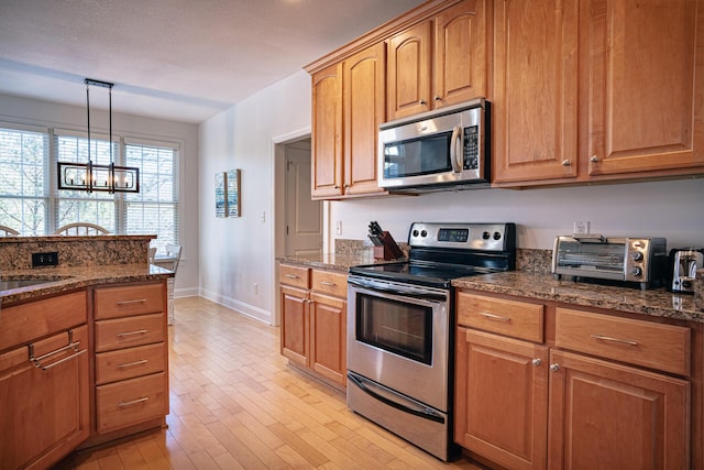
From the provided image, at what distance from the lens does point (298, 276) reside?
3.06 m

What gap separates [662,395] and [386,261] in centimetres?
174

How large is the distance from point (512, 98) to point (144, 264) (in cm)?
239

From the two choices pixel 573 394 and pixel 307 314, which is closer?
pixel 573 394

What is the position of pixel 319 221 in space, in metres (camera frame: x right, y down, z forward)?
(-0.39, -0.16, 5.07)

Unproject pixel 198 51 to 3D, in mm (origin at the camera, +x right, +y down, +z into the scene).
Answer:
(-1347, -1613, 3668)

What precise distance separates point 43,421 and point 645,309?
7.90 feet

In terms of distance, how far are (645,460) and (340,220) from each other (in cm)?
268

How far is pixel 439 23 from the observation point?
93.5 inches

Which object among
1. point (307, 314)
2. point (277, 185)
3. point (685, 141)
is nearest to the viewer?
point (685, 141)

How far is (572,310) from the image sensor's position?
5.24 feet

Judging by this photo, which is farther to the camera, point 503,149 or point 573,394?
point 503,149

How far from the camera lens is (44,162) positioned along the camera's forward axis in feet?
17.3

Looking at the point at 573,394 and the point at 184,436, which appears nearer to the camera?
the point at 573,394

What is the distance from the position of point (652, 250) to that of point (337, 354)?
1824 millimetres

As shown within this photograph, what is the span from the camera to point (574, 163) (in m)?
1.86

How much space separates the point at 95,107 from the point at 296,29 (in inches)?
146

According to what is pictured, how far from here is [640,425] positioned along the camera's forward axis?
4.70ft

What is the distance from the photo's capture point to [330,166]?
322cm

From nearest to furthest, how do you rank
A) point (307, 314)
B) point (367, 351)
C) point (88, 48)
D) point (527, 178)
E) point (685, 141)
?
point (685, 141), point (527, 178), point (367, 351), point (307, 314), point (88, 48)

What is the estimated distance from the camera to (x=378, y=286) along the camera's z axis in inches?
91.6

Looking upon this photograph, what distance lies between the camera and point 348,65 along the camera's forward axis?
3.01 meters

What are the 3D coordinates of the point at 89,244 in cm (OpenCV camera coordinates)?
(-163, 6, 259)
